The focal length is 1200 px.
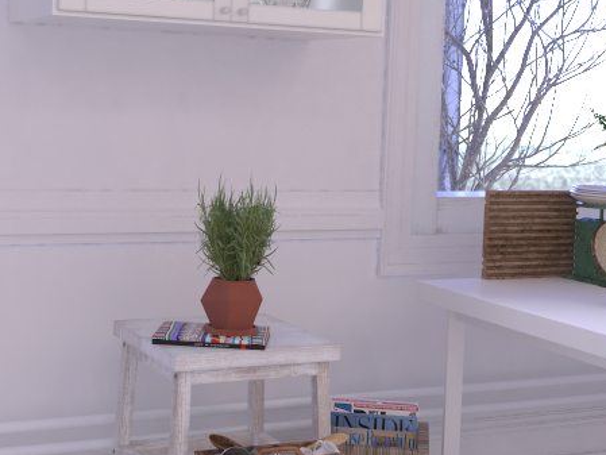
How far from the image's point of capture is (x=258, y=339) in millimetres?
2622

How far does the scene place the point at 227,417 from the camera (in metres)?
3.24

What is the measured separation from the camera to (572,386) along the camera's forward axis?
378 cm

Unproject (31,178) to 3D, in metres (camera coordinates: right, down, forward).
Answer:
(-0.66, -0.12, 2.91)

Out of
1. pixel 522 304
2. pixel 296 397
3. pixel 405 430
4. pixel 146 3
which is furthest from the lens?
pixel 296 397

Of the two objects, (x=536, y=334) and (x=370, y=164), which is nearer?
(x=536, y=334)

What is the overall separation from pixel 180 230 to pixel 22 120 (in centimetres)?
50

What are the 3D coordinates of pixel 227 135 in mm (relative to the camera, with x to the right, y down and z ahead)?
(-199, -242, 3140)

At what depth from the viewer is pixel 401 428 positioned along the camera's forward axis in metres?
3.05

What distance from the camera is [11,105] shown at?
287 centimetres

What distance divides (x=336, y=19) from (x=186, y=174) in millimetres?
598

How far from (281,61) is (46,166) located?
27.5 inches

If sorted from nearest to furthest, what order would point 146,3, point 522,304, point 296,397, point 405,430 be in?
1. point 146,3
2. point 522,304
3. point 405,430
4. point 296,397

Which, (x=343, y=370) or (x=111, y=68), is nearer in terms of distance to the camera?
(x=111, y=68)

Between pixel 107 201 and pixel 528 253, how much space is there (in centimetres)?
113

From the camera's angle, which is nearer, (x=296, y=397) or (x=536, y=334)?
(x=536, y=334)

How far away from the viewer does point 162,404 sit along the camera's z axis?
3145 millimetres

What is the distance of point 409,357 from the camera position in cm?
349

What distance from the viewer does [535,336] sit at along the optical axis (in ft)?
9.39

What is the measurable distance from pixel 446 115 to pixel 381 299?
2767 mm

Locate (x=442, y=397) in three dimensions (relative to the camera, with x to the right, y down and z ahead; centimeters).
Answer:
(40, 49, 356)

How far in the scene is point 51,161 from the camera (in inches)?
115

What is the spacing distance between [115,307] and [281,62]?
780 millimetres
